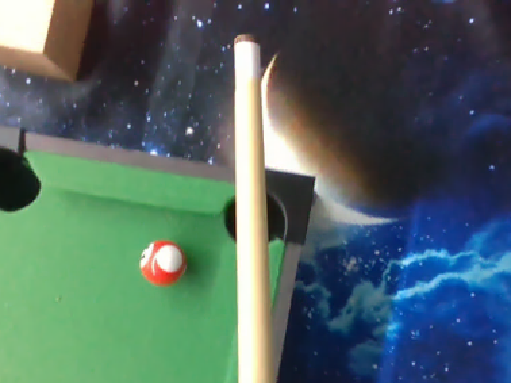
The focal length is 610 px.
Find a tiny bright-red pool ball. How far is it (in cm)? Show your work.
Location: (162, 257)
Edge pixels: (141, 263), (185, 263)
Apparent size = 185 - 141 = 44 px
Physical size ≈ 2.4 cm
Depth = focal length * physical size / apparent size = 610 * 2.4 / 44 = 33.3 cm
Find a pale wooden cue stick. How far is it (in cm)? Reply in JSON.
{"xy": [256, 363], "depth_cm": 16.5}
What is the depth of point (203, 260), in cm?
35.1
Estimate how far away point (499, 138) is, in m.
0.405
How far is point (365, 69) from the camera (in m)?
0.407
